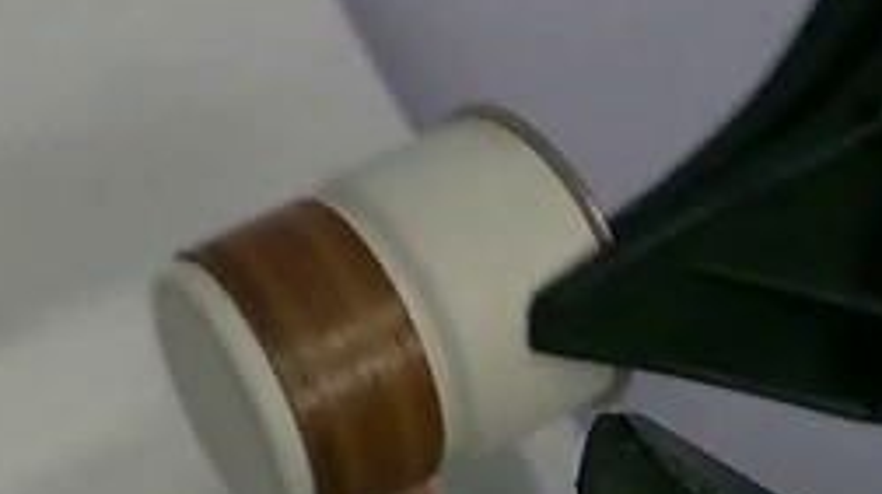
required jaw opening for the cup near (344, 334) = 7 cm
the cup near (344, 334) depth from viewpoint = 28 cm
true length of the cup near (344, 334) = 10 cm
